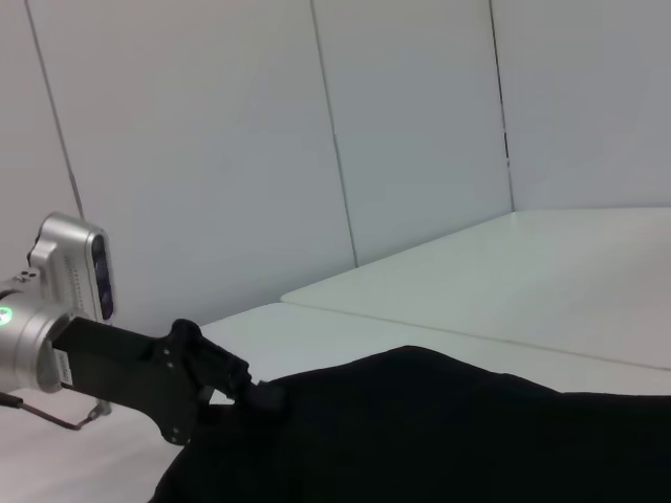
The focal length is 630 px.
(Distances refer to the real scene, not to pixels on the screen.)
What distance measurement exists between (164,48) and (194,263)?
289 millimetres

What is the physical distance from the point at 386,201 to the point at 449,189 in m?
0.14

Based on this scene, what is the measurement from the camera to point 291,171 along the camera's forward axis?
3.136 ft

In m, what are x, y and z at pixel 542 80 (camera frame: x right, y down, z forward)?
(0.349, -0.300, 1.114)

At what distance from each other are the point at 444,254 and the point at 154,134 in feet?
1.52

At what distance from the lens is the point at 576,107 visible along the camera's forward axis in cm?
108.4

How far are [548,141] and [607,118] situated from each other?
11.1cm

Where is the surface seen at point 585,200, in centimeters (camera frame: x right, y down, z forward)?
(42.4, -9.0, 111.4)

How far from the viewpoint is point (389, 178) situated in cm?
105.5

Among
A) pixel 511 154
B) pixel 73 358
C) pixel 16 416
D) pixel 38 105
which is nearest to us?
pixel 73 358

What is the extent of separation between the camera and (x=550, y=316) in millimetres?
626

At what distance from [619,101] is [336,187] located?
18.76 inches

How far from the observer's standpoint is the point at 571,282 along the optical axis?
72.9cm

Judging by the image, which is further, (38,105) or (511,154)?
(511,154)

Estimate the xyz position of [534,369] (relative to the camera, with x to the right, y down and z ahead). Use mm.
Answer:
(154, 94, 511)

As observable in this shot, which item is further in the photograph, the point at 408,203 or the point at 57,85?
the point at 408,203

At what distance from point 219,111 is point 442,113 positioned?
0.41m

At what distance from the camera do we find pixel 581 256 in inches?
32.79

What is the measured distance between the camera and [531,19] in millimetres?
1102

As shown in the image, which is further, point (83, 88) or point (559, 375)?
point (83, 88)

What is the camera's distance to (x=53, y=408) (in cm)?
62.7

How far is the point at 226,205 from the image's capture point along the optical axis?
90.5 cm

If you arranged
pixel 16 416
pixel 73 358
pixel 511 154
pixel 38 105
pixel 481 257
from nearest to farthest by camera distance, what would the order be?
1. pixel 73 358
2. pixel 16 416
3. pixel 38 105
4. pixel 481 257
5. pixel 511 154
